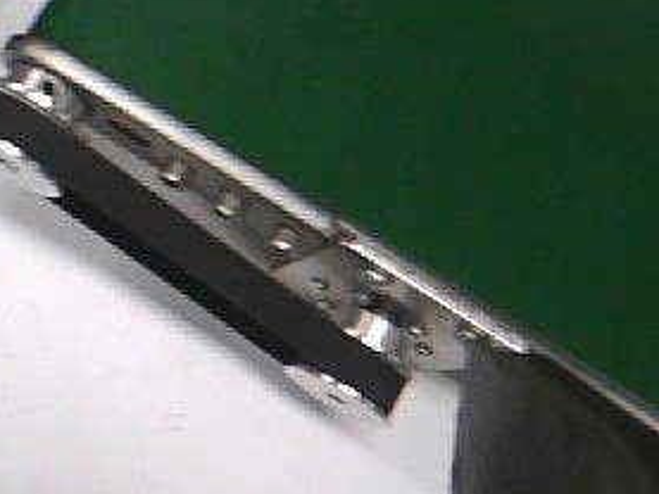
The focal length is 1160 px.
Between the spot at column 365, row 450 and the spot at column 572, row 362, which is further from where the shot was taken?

the spot at column 365, row 450

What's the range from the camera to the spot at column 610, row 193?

0.276 metres

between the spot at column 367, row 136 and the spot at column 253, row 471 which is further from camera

the spot at column 253, row 471

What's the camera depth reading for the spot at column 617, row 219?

0.276 metres

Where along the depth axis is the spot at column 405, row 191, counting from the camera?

0.263 metres

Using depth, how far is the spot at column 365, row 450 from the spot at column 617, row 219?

0.095 metres

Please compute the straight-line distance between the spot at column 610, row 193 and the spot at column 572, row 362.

0.040 metres

